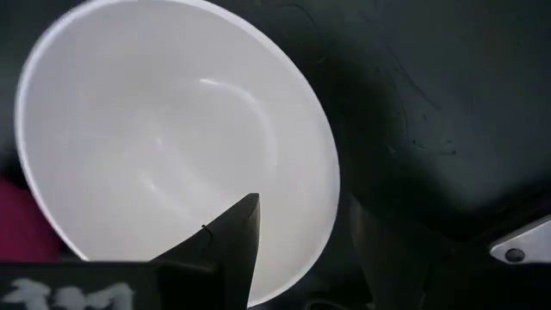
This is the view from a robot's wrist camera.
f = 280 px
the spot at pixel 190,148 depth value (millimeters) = 171
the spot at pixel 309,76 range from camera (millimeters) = 168
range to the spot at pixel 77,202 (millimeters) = 153
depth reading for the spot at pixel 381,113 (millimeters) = 163
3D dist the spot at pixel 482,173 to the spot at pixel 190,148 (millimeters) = 171
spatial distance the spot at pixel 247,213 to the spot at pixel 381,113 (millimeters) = 113
